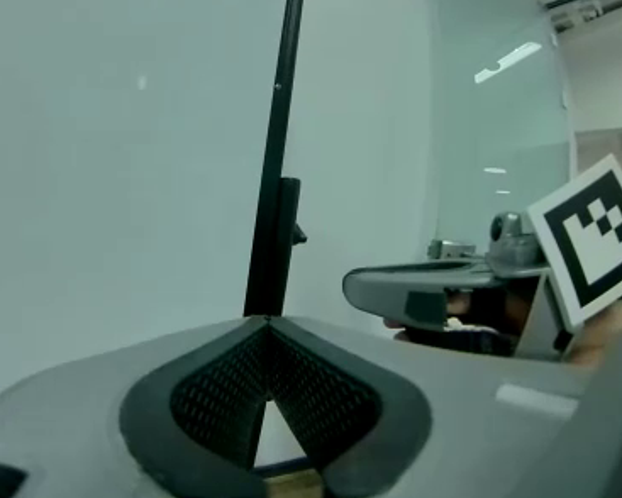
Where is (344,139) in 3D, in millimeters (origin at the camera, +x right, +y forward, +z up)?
(106, 706, 315)

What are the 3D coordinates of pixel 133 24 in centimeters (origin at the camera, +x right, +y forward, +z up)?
(-14.6, 12.9, 18.5)

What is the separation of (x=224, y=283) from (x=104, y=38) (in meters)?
0.25

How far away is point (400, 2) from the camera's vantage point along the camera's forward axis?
70.3 cm

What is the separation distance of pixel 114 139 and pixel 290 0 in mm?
235

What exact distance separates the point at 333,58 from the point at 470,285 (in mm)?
756

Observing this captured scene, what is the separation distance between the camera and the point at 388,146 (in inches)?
30.97

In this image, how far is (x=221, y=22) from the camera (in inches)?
6.62

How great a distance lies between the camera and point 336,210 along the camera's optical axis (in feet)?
2.44

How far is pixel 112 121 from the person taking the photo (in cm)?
14.9

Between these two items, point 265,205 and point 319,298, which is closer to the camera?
point 265,205

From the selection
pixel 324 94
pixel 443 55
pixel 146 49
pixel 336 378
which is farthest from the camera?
pixel 443 55

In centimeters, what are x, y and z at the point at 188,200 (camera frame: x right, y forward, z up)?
(-10.5, 20.1, 3.9)

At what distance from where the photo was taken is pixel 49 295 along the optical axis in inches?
6.10

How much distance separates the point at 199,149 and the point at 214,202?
4.9cm

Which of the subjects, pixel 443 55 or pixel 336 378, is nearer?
pixel 336 378

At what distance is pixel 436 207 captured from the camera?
0.90 m

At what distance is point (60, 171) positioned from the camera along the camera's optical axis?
137 millimetres

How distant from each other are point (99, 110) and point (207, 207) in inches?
4.93

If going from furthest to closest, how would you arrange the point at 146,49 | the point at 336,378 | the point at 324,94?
the point at 324,94
the point at 146,49
the point at 336,378

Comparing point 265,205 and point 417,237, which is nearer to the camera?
point 265,205

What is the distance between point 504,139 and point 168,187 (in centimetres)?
108.8

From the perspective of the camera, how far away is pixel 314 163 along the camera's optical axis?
2.219 ft
